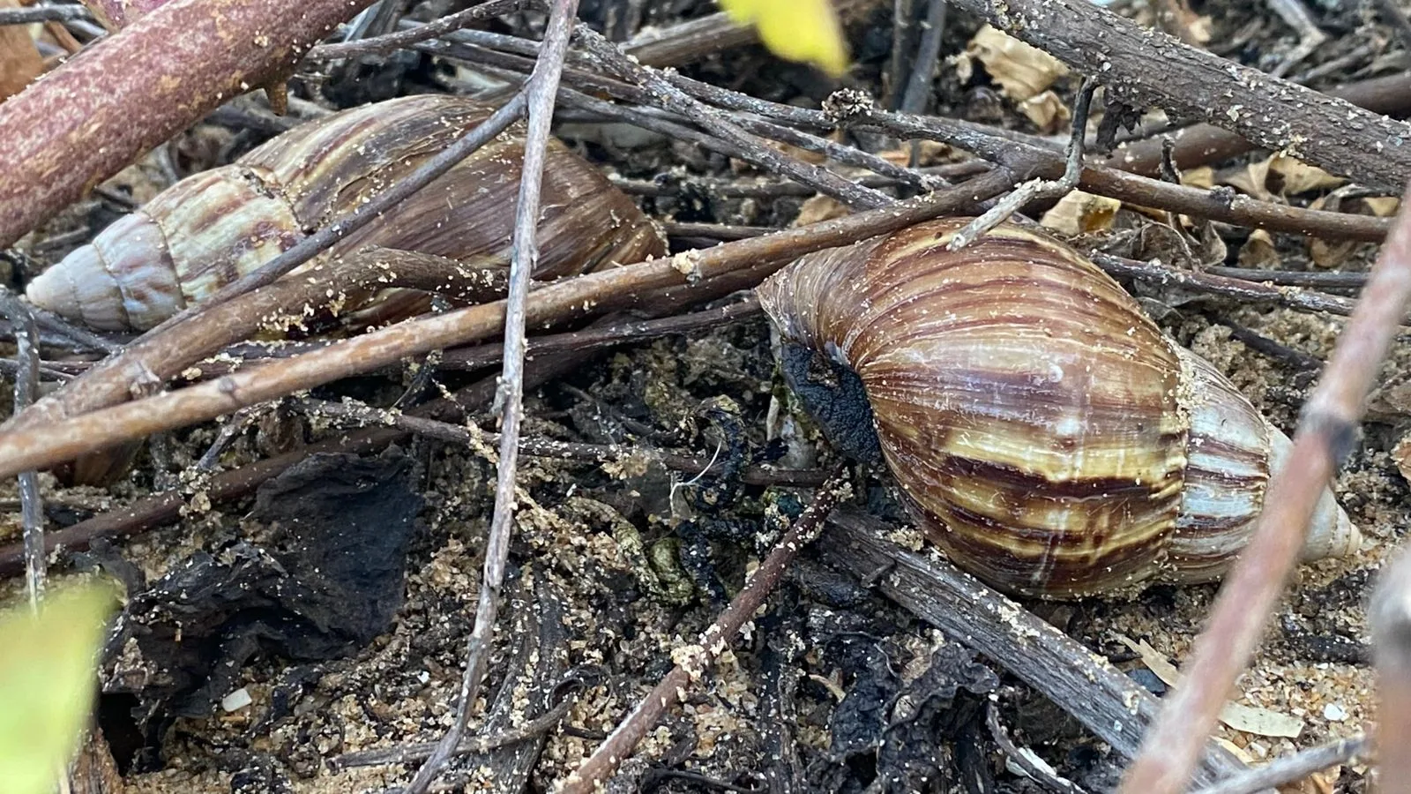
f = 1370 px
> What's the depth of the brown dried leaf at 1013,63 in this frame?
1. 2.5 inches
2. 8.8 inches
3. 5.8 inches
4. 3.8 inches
2.
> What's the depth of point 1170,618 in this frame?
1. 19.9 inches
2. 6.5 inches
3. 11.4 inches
2.
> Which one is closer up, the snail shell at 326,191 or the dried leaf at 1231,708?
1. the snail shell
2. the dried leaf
2.
